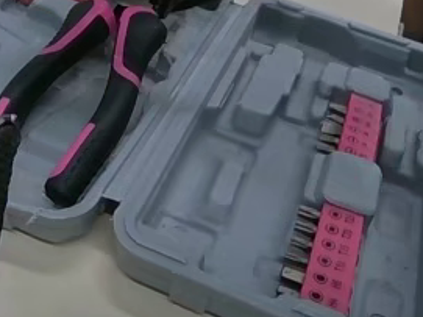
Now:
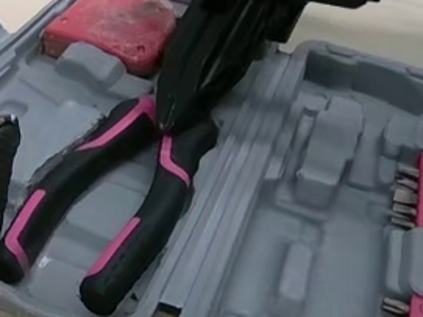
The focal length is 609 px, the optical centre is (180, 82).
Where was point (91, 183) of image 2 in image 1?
[52, 108]
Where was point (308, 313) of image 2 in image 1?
[234, 216]
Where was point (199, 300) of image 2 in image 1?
[136, 197]
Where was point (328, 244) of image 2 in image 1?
[259, 165]
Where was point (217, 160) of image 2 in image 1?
[165, 89]
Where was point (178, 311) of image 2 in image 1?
[117, 204]
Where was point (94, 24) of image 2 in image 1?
out of view
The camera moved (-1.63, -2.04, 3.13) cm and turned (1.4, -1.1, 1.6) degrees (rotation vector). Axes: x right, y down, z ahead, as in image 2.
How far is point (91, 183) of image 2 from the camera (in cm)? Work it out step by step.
Same point in image 1: (52, 108)
Lens distortion: small
With the camera's turn undone = (52, 108) rotated by (-1.4, 1.1, -1.6) degrees = (65, 126)
Shift in y = 126 - 183 = -57 px
Pixels from centre = 126 - 82 = 44 px
Depth = (focal length · move down - pixels from centre · move ahead) / shift = (609 · (-2.04) - 44 · 3.13) / (-57) = (-1242.36 - 137.72) / (-57) = -1380.08 / (-57) = 24.2 cm
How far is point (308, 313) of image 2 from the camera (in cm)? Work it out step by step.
Same point in image 1: (234, 216)
Lens distortion: small
With the camera's turn undone = (234, 216) rotated by (-1.4, 1.1, -1.6) degrees = (250, 230)
Shift in y = 230 - 313 = -83 px
Pixels from centre = 230 - 82 = 148 px
Depth = (focal length · move down - pixels from centre · move ahead) / shift = (609 · (-2.04) - 148 · 3.13) / (-83) = (-1242.36 - 463.24) / (-83) = -1705.6 / (-83) = 20.5 cm
